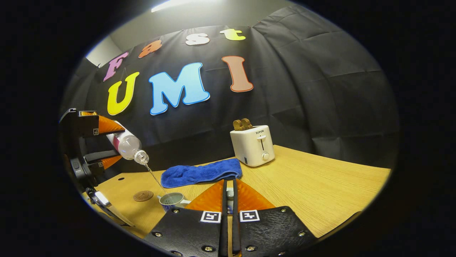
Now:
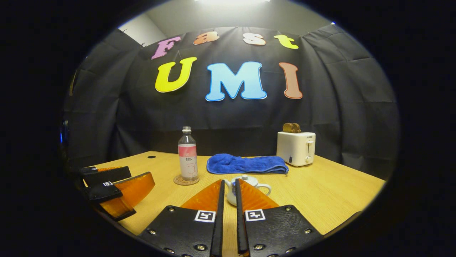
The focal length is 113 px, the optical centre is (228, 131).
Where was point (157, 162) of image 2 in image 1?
[125, 183]
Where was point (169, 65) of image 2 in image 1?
[117, 85]
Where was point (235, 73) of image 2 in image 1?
[175, 80]
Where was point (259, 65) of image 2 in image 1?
[199, 65]
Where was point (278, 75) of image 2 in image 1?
[222, 71]
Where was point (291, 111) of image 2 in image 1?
[243, 105]
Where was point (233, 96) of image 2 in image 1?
[175, 104]
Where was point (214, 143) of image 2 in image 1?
[170, 155]
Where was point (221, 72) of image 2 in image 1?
[162, 82]
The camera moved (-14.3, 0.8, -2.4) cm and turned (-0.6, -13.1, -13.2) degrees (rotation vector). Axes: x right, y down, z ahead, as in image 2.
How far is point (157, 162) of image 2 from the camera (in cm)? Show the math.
In image 1: (125, 183)
Lens distortion: too large to triangulate
Estimated depth ~ 49.2 cm
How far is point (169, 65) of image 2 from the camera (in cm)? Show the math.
In image 1: (117, 85)
Lens distortion: too large to triangulate
Estimated depth ~ 62.8 cm
